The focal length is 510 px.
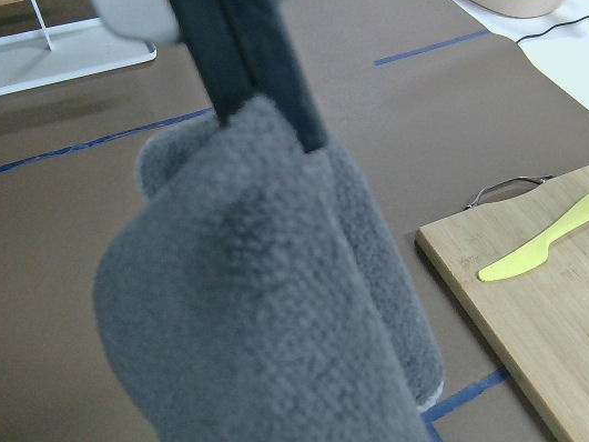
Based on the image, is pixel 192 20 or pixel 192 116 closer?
pixel 192 20

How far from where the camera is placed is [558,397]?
393mm

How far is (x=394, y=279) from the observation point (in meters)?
0.181

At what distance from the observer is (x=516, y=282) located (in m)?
0.453

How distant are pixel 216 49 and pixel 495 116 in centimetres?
55.7

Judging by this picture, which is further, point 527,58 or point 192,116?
point 527,58

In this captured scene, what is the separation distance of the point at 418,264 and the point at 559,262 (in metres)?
0.126

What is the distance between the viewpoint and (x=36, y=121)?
57.8 centimetres

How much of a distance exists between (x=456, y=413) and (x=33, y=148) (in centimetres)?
49.1

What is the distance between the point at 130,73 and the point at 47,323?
13.37 inches

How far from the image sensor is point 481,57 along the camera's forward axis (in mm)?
687

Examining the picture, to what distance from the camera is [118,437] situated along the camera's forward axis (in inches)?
14.86

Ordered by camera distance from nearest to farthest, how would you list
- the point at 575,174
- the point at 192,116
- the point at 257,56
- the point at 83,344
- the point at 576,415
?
1. the point at 257,56
2. the point at 576,415
3. the point at 83,344
4. the point at 575,174
5. the point at 192,116

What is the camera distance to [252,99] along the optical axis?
131 mm

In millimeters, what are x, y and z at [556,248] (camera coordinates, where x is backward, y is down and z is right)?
(-478, 25, 244)

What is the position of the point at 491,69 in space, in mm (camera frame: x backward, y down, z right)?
(-670, -198, 258)

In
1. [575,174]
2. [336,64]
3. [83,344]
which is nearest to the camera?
[83,344]

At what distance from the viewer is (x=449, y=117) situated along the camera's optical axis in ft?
2.000

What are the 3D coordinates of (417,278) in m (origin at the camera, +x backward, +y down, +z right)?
(-0.471, 0.052, 0.113)

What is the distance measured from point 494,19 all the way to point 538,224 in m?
0.587

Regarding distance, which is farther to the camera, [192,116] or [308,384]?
[192,116]

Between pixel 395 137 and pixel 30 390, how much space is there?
1.425 ft

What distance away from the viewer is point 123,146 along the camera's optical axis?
22.03 inches
